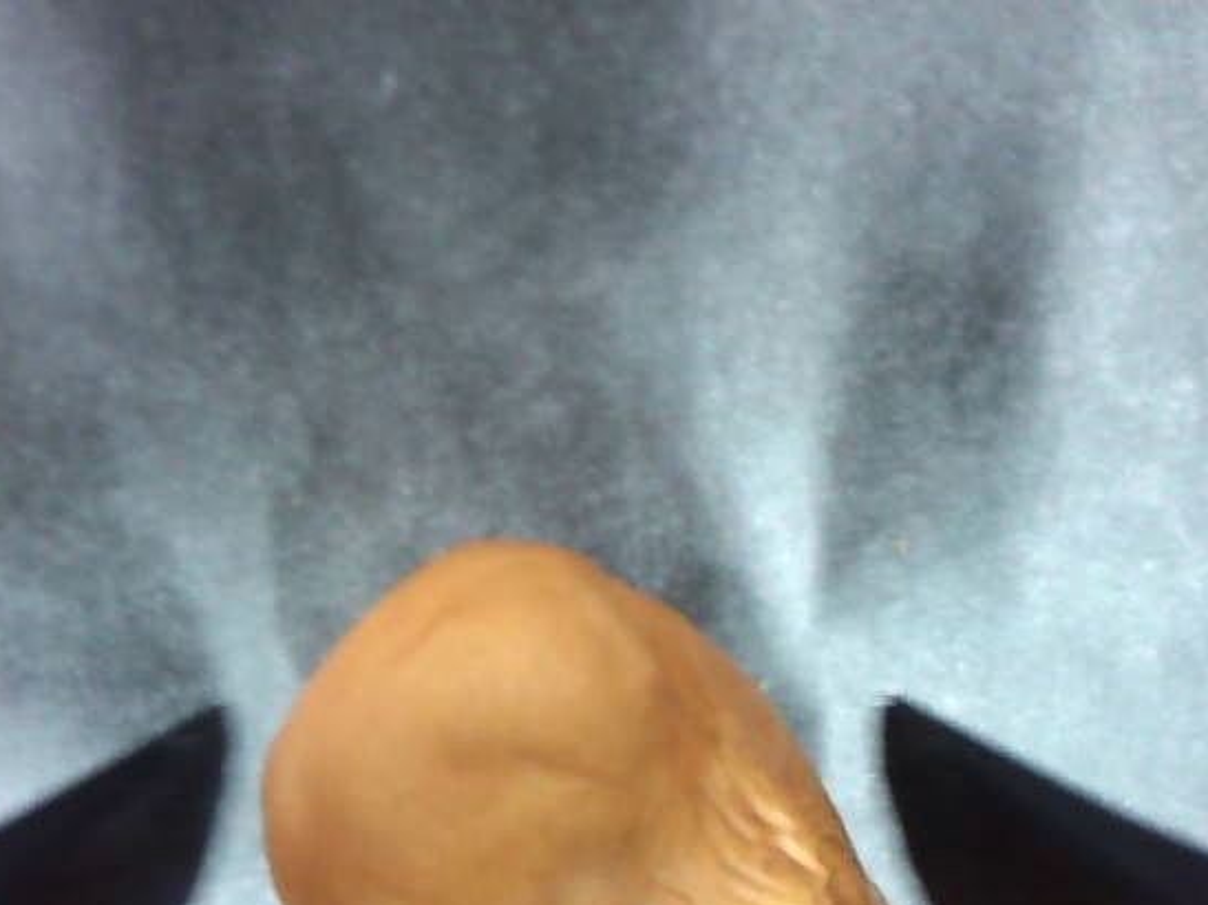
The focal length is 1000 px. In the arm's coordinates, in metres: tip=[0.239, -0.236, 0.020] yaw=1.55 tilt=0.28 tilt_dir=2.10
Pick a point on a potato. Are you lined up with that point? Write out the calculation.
Potato: at (573, 828)
Going straight down, the gripper lands at: (554, 733)
Gap right in the picture ≈ -0.007 m
Gap up in the picture ≈ 0.007 m (measured parallel to the ground, though from here the point appears below the landing spot)
Picture right, in the arm's axes = (cos(yaw), sin(yaw)) = (cos(1.55), sin(1.55)) = (0.021, 1.000)
Picture up, in the arm's axes = (-sin(yaw), cos(yaw)) = (-1.000, 0.021)
Move = gap right × picture right + gap up × picture up = -0.007 × (0.021, 1.000) + 0.007 × (-1.000, 0.021) = (-0.007, -0.007) m
New position = tip + move = (0.239, -0.236) + (-0.007, -0.007) = (0.232, -0.243) m
Length of the move = √((-0.007)² + (-0.007)²) = 0.010 m
Lined up (within 0.02 m)? 0.010 < 0.02, so yes
